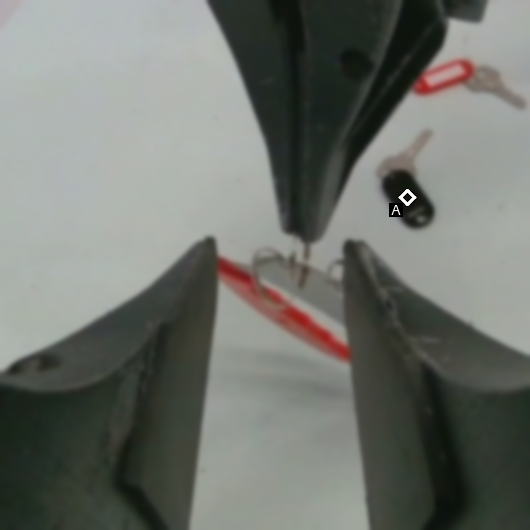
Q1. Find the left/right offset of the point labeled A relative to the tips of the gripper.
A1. right 84 millimeters

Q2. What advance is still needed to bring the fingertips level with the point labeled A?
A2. 161 millimeters

